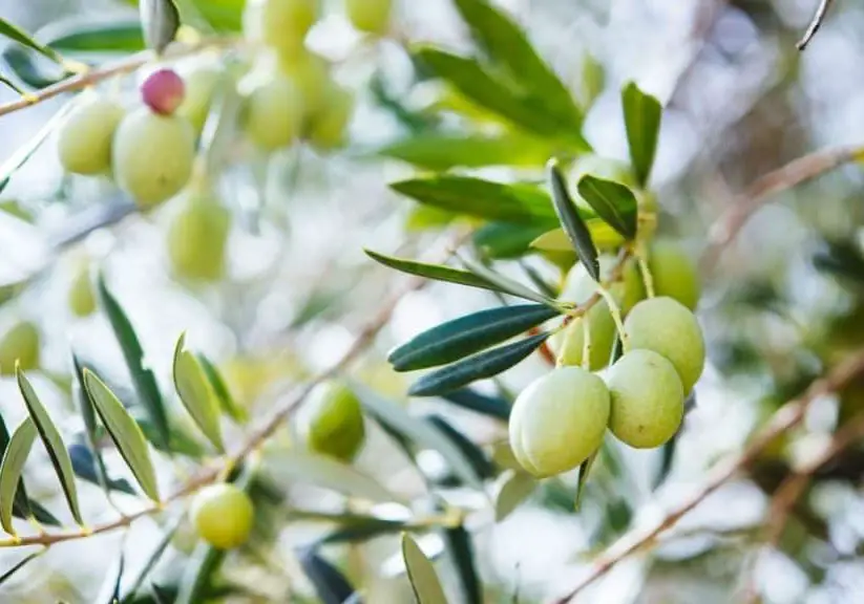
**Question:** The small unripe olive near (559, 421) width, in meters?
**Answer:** Approximately 0.018 m

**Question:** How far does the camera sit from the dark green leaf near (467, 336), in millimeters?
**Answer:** Approximately 349 mm

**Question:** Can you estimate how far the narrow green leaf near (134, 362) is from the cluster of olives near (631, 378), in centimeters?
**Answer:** Approximately 14.0 cm

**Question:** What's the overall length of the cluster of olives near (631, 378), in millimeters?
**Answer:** Approximately 52 mm

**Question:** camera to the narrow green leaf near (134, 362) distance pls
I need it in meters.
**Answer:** Approximately 0.409 m

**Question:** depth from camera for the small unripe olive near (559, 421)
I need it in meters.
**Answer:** Approximately 0.320 m

